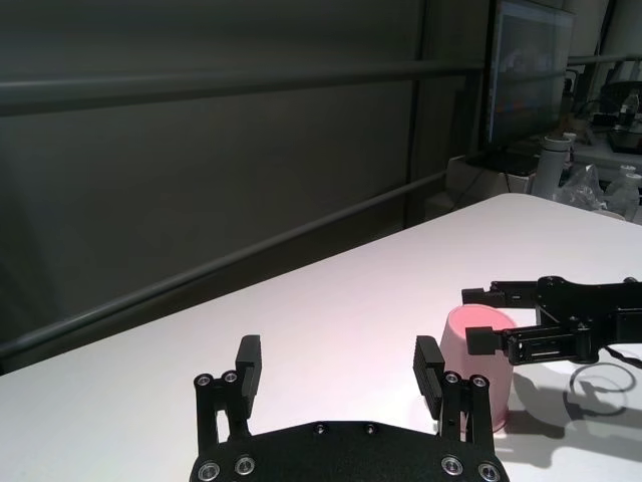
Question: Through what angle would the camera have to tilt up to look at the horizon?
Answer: 26 degrees

